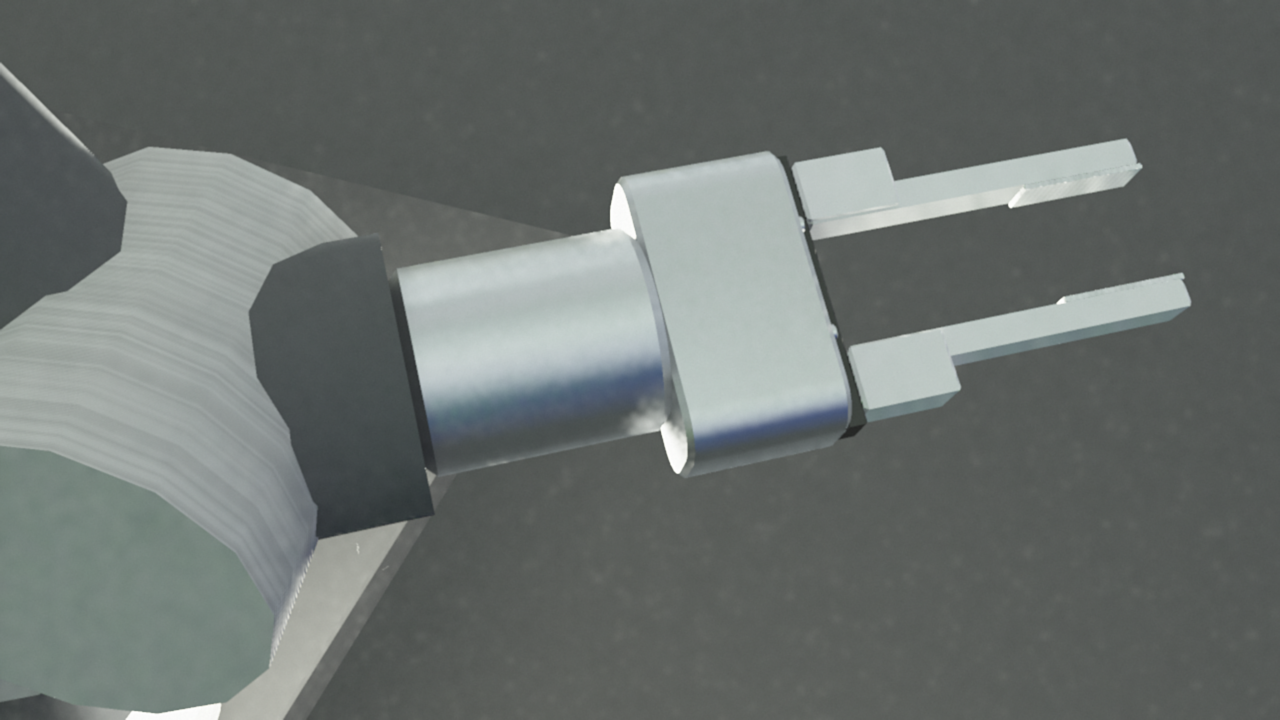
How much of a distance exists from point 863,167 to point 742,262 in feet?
0.184

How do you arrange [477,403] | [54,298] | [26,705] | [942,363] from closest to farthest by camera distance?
[54,298], [477,403], [942,363], [26,705]

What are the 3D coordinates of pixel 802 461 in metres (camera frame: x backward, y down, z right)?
(-2.104, 0.159, 0.254)

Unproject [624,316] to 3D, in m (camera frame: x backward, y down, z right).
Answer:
(-0.362, -0.012, -0.004)

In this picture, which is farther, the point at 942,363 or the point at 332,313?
the point at 942,363

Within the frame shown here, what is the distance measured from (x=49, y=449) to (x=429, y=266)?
11.6 cm

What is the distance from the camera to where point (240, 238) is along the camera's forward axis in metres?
0.357

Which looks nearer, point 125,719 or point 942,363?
point 942,363

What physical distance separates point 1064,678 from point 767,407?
5.275 feet

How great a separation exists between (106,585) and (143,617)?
0.044 ft

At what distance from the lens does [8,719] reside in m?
0.640

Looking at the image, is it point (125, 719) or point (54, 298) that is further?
point (125, 719)

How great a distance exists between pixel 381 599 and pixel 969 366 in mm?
1049

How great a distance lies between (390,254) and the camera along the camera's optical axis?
1.001 m

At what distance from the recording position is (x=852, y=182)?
0.406 metres

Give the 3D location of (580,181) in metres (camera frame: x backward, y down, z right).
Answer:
(-2.633, -0.349, -0.116)

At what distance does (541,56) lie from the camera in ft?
9.754

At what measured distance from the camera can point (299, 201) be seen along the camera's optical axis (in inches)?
14.79

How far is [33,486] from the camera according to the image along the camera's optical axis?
0.301 meters

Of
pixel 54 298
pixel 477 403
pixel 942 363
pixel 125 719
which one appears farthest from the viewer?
pixel 125 719

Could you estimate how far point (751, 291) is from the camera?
1.243ft

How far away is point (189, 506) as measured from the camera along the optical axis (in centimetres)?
30.3

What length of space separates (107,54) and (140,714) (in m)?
2.572
